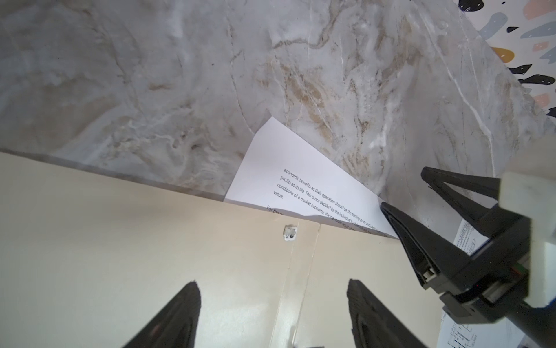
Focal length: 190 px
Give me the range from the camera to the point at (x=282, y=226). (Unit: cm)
16.0

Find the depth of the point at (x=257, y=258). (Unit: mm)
154

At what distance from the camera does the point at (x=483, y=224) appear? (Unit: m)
0.181

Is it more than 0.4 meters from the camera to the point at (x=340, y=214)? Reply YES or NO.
NO.

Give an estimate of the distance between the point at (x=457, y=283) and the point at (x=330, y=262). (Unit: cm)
8.9

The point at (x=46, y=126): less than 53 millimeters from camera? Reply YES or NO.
NO.

